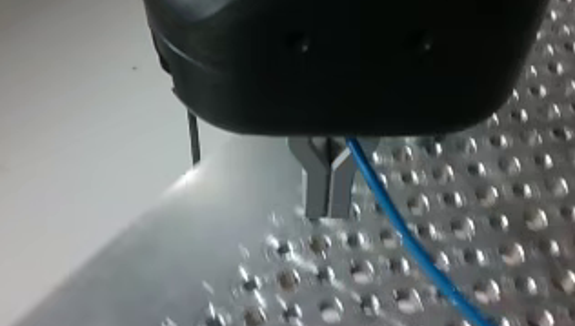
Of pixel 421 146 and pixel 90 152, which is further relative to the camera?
pixel 90 152

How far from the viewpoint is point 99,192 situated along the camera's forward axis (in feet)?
3.731

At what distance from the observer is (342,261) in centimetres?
21.3

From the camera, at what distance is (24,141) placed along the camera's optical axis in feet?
4.134

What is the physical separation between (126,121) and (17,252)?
1.223ft

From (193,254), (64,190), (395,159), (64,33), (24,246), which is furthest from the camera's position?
(64,33)

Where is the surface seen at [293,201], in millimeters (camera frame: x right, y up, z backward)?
(3, -16, -234)

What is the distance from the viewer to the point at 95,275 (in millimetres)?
218

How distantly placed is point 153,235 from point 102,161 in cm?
102.4

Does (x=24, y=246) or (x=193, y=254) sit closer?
(x=193, y=254)

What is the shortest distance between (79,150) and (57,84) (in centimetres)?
26.1

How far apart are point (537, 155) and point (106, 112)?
3.908 ft

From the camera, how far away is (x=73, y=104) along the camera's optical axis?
1.332 m

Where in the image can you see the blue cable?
[430,270]

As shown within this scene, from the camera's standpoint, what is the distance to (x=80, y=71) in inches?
55.64

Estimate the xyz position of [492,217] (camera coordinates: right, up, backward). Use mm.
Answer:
(82, -22, -220)

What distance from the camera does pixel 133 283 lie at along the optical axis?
21.5 cm

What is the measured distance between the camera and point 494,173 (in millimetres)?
234
